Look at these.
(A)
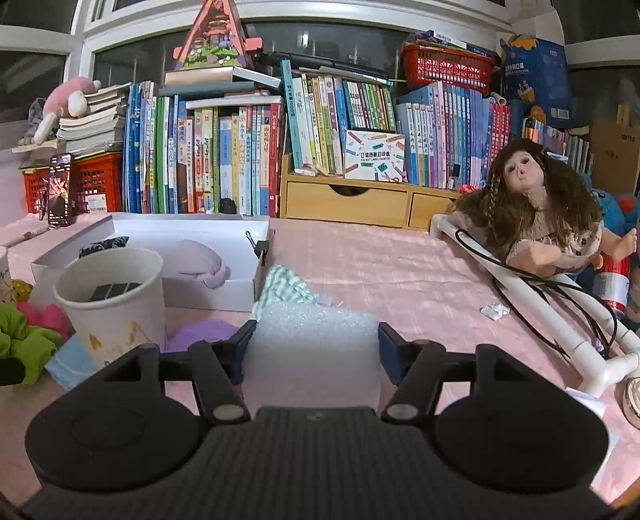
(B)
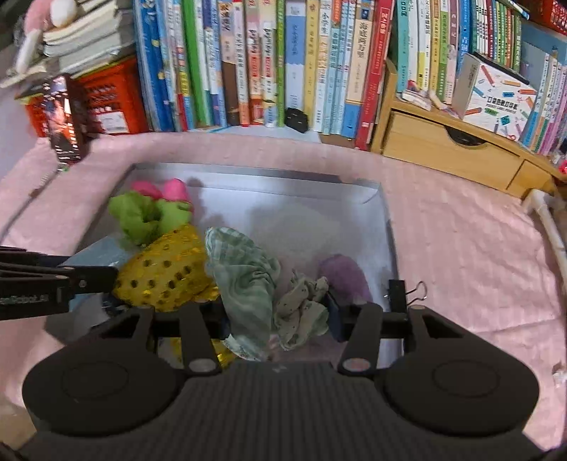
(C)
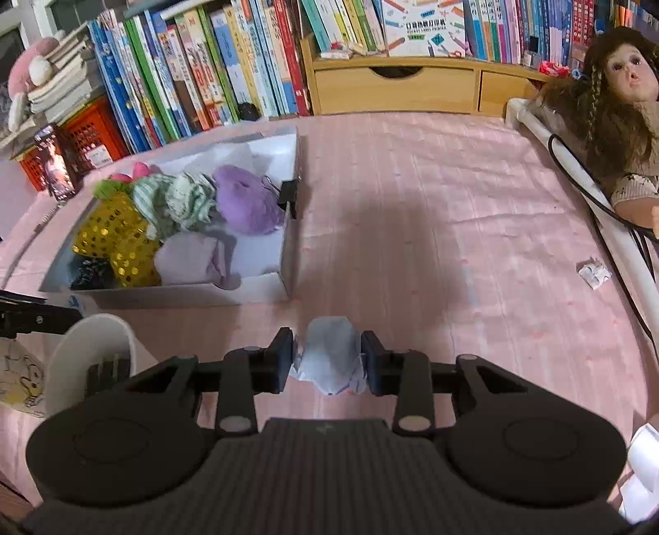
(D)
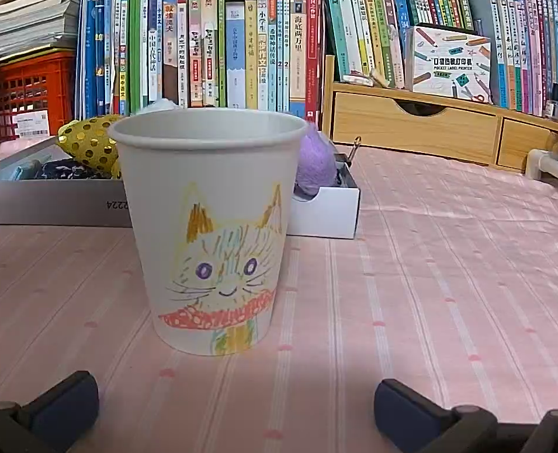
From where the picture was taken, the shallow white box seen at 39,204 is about 26.7 cm away.
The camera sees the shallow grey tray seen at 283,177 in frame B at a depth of 27.5 cm.
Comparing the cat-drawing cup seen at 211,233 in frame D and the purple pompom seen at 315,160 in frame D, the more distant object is the purple pompom.
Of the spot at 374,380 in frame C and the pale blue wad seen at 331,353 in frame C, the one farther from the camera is the pale blue wad seen at 331,353 in frame C.
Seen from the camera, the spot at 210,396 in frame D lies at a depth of 14.1 cm.
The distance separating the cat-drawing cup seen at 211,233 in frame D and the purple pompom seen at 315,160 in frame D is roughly 17.4 cm.
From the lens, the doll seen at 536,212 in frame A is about 31.2 cm away.
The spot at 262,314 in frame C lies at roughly 21.1 cm from the camera.
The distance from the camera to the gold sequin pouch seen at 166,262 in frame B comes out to 17.3 cm.
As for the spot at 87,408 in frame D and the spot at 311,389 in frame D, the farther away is the spot at 311,389 in frame D.
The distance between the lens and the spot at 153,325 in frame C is 21.1 cm.
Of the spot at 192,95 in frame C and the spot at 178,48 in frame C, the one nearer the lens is the spot at 178,48 in frame C.
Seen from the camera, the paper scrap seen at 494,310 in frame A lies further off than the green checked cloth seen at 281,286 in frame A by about 7.4 cm.
